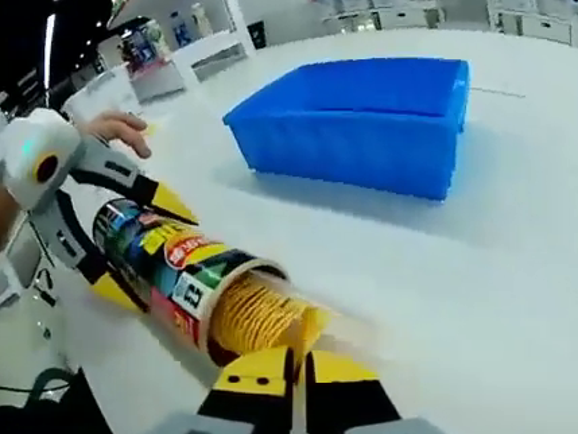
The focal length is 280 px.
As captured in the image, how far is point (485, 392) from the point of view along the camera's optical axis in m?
0.10

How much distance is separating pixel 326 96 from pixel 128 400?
0.41 metres

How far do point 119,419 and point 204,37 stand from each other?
52.37 inches

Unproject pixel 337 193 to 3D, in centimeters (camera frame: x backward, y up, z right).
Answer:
(-25.3, 2.1, 4.4)

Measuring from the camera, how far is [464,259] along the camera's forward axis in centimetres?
16.3

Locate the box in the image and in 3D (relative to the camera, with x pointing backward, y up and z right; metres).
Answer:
[359, 124], at (-0.196, 0.068, 0.051)

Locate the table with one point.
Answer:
[558,251]

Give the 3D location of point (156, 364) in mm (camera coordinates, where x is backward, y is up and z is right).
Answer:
(-174, -110, -99)

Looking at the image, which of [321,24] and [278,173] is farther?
[321,24]

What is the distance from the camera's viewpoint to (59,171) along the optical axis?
0.569 ft

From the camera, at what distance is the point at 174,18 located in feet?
3.54

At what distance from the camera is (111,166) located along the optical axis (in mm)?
212

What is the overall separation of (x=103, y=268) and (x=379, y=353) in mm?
215

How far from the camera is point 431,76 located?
0.866ft

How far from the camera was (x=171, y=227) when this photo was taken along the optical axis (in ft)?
0.59

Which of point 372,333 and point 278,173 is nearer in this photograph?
point 372,333

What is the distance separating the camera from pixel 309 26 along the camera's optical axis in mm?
2348

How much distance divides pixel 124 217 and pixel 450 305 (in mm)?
246

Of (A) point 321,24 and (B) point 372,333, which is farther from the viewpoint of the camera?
(A) point 321,24
